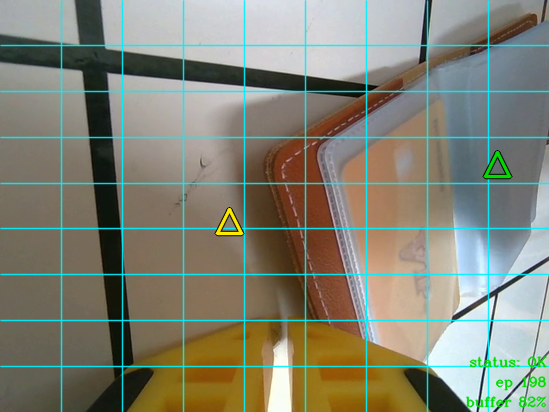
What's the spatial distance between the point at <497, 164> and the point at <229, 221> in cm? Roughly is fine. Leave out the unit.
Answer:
11
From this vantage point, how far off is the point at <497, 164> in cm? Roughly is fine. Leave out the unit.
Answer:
13
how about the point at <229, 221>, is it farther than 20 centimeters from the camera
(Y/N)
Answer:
N.
